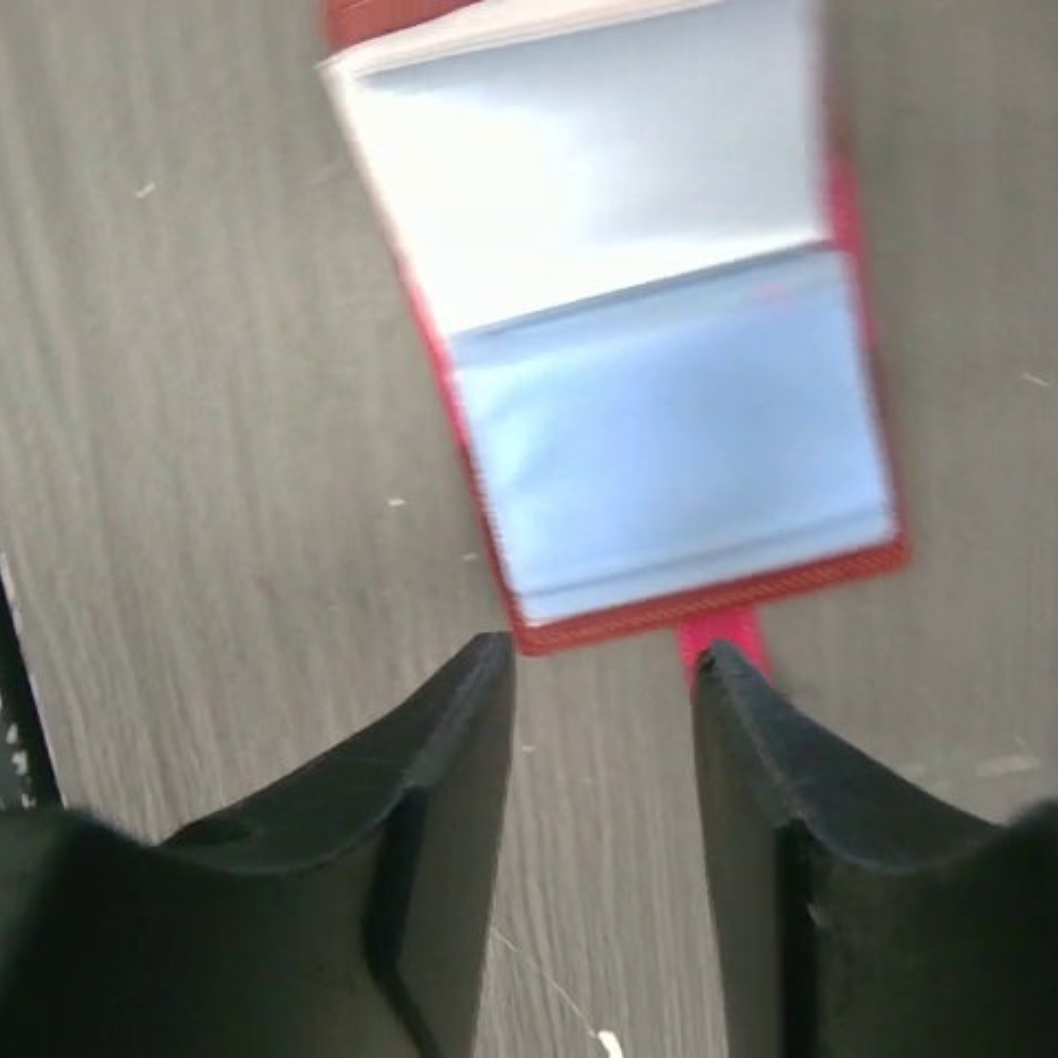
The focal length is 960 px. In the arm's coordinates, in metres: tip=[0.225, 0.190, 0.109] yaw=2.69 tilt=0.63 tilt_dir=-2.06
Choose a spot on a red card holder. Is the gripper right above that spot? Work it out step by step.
Red card holder: pixel (671, 611)
Where the gripper would land: (595, 530)
Offset right in the picture ≈ 0.019 m
Offset up in the picture ≈ -0.022 m
Picture right, in the arm's axes = (cos(yaw), sin(yaw)) = (cos(2.69), sin(2.69)) = (-0.900, 0.436)
Picture up, in the arm's axes = (-sin(yaw), cos(yaw)) = (-0.436, -0.900)
Move = offset right · picture right + offset up · picture up = 0.019 · (-0.900, 0.436) + (-0.022) · (-0.436, -0.900) = (-0.008, 0.028) m
Target = tip + move = (0.225, 0.190) + (-0.008, 0.028) = (0.217, 0.218) m
Length of the move = √((-0.008)² + 0.028²) = 0.029 m
Lined up (within 0.02 m)? 0.029 ≥ 0.02, so no
